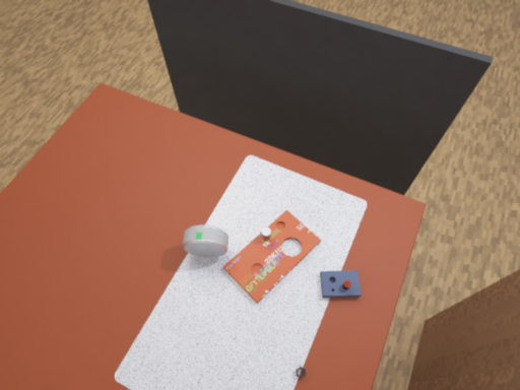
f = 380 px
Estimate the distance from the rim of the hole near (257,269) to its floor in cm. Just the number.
0.6
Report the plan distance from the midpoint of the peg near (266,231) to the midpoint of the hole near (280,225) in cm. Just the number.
3.9
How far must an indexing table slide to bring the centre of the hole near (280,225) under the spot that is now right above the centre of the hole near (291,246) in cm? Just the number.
5.0
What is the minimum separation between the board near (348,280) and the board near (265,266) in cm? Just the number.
4.2
